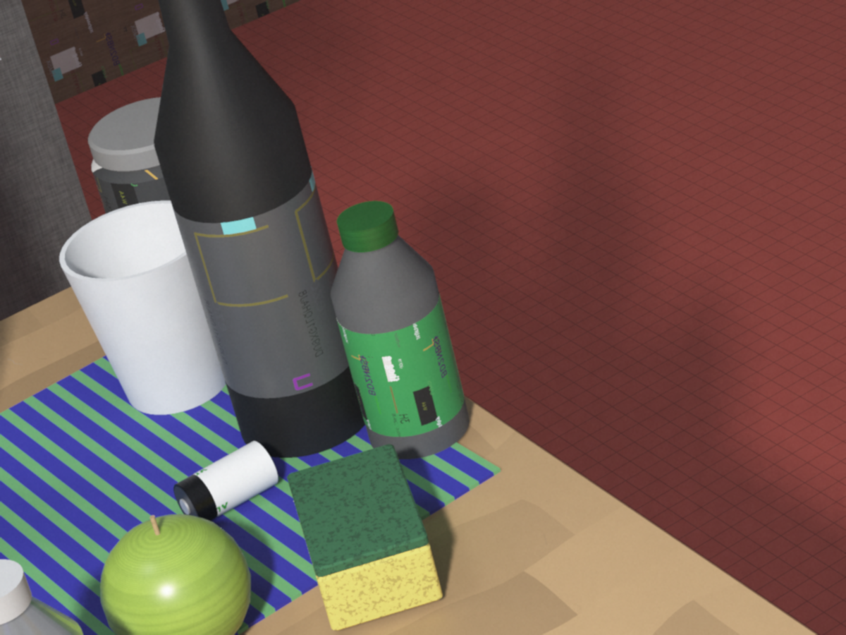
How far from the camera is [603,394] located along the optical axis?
2967 millimetres

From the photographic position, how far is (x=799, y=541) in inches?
104.29

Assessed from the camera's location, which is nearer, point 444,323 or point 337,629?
point 337,629

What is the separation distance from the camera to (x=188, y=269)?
1355mm

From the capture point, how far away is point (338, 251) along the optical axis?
340.3cm

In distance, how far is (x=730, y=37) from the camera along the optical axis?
3.71 metres

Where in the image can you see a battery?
(226,482)

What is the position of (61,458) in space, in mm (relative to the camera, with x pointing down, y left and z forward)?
(80, 204, 1385)

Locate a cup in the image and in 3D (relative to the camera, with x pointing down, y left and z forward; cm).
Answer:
(144, 307), at (-0.6, 15.3, 135.2)

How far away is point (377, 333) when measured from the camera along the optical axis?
4.169 ft

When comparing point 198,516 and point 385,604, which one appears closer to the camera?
point 385,604

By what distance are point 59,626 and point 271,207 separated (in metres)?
0.28

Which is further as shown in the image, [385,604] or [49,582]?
[49,582]

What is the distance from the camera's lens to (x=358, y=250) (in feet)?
4.13

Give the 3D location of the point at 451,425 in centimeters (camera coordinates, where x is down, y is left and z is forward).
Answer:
(5.8, -1.5, 131.0)

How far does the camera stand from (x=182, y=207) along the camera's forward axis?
49.98 inches

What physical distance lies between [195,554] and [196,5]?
0.895ft

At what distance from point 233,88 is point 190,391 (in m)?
0.23

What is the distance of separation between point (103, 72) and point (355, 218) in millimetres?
2839
